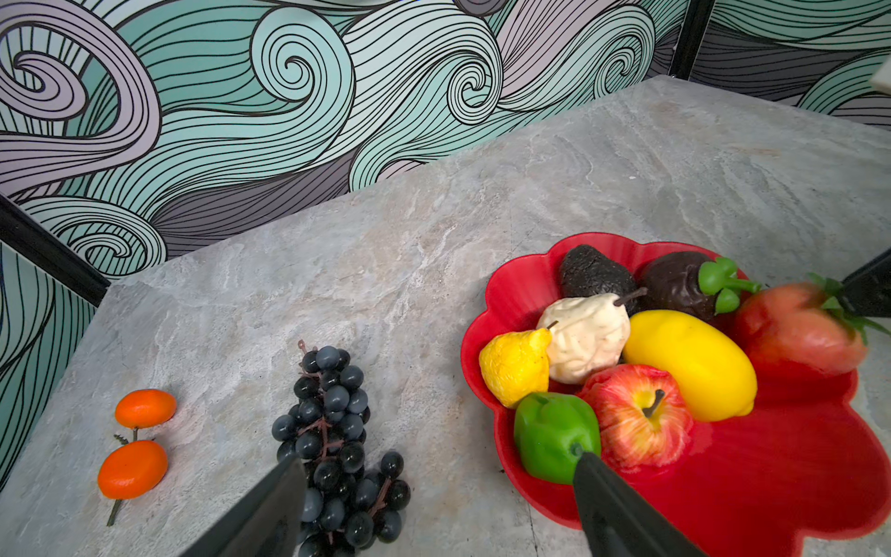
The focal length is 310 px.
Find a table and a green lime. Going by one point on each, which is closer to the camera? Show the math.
Table: pixel (433, 216), depth ≈ 47.3 cm
Green lime: pixel (554, 435), depth ≈ 17.5 cm
Comparison: 17.5 < 47.3
Closer to the camera: green lime
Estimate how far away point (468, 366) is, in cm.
24.6
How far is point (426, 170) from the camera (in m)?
0.57
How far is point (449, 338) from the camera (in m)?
0.33
